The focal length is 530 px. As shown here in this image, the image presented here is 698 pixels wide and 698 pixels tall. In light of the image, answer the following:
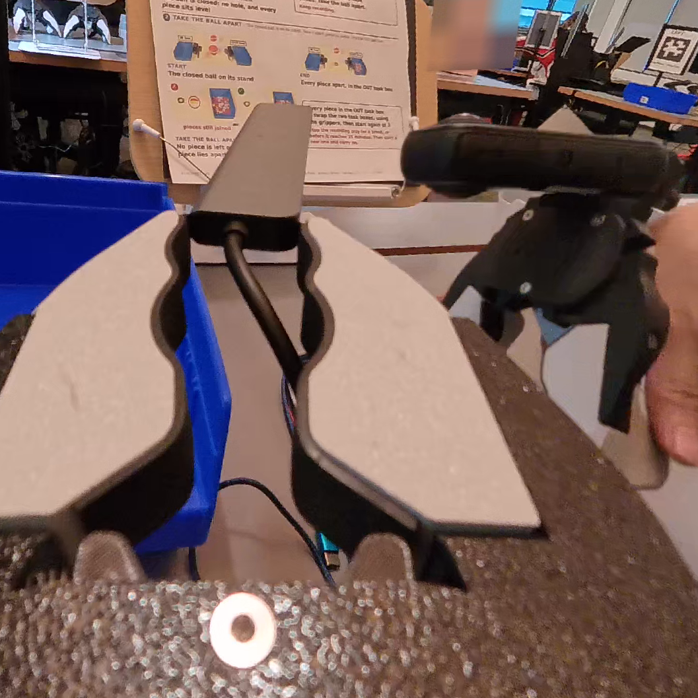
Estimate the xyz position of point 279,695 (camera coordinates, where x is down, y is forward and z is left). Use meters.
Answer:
(0.028, 0.050, 0.007)

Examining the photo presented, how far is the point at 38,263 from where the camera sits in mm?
413

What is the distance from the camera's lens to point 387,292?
0.331 feet

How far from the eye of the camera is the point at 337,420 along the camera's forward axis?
0.254 ft

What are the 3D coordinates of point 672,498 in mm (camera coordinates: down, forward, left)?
(92, 436, -211)

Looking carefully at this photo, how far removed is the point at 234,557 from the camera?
0.959ft

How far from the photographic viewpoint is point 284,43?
0.465 m

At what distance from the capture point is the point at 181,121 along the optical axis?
1.363 ft

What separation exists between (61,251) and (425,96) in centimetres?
41.8

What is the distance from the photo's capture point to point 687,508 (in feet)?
1.421

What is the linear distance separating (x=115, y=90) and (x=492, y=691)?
177.1 centimetres

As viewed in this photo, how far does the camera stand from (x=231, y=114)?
0.443 metres

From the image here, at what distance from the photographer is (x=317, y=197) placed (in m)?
0.496

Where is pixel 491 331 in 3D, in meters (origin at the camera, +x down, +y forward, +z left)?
(-0.015, 0.308, -0.071)
